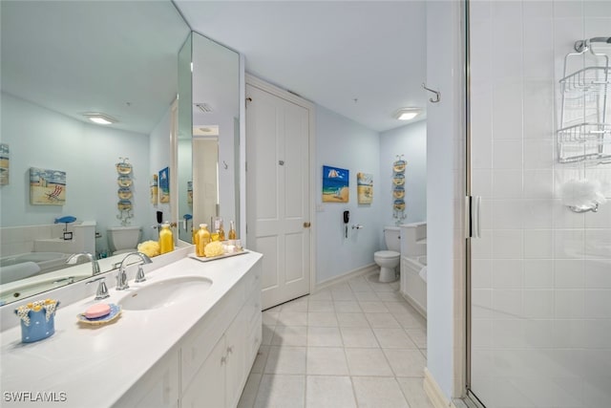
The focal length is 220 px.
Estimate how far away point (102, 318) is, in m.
0.72
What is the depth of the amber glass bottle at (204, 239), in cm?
157.9
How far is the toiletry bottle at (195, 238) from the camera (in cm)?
174.5
